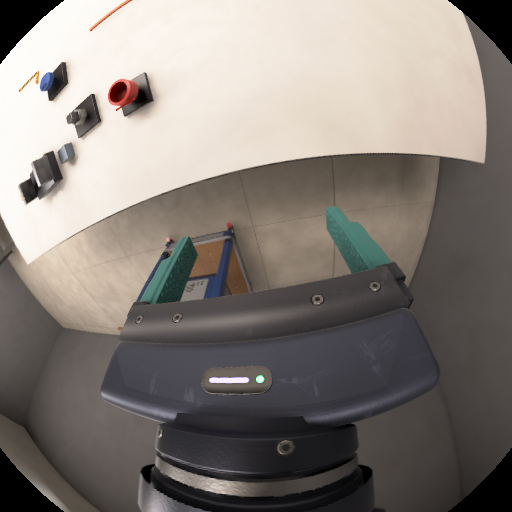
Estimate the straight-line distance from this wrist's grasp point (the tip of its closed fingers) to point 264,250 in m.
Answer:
1.331

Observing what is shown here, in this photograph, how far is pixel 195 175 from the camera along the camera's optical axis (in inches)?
17.22

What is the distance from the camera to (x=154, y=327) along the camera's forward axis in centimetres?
6.4

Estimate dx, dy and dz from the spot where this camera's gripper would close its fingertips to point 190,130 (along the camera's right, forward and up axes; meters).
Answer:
(-0.155, 0.216, 0.275)

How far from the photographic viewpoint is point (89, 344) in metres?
2.398

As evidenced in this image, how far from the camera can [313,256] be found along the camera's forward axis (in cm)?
151.5

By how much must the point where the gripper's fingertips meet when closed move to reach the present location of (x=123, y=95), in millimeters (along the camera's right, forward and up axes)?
(-306, 105, 351)

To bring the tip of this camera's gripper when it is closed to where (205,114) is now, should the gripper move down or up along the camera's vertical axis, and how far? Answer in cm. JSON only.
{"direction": "up", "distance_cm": 30.3}

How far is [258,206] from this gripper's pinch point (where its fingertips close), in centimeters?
115.5

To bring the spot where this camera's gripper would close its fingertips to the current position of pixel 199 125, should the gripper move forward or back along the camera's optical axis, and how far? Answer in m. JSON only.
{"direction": "forward", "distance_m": 0.211}

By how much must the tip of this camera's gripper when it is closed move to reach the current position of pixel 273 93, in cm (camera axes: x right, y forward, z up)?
(3.8, 16.8, 34.0)

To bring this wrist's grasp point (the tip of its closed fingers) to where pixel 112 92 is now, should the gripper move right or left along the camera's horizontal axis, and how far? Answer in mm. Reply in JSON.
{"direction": "left", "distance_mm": 323}

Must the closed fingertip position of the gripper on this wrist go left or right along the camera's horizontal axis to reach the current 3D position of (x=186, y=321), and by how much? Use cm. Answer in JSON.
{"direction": "left", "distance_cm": 2.6}

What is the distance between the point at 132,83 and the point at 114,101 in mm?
58

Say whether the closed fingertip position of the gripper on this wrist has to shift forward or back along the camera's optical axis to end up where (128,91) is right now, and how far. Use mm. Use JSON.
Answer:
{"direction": "forward", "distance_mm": 83}

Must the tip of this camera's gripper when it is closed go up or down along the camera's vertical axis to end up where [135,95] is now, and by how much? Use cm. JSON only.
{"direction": "up", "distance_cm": 33.9}

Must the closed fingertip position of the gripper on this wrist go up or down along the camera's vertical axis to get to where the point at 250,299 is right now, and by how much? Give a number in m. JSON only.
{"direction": "down", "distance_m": 0.034}

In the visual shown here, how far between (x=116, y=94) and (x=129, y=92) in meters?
0.063

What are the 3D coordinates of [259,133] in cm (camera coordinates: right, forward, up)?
(0.8, 37.9, 28.0)

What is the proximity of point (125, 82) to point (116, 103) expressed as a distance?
0.170 feet
